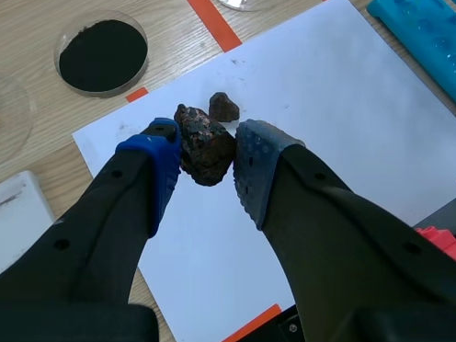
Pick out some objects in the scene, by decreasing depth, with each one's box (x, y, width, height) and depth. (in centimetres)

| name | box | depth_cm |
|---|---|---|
| petri dish with black powder | [54, 11, 94, 86] | 34.2 |
| red plastic object | [126, 87, 22, 16] | 33.0 |

